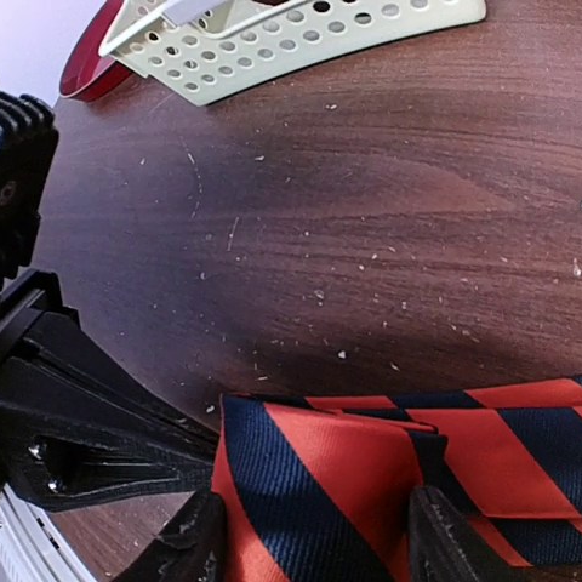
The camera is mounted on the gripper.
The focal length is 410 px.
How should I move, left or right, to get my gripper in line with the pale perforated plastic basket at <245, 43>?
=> left
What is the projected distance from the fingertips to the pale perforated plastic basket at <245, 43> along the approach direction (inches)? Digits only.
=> 6.5
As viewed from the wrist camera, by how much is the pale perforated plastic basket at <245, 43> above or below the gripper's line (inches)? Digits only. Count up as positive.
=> +5.2
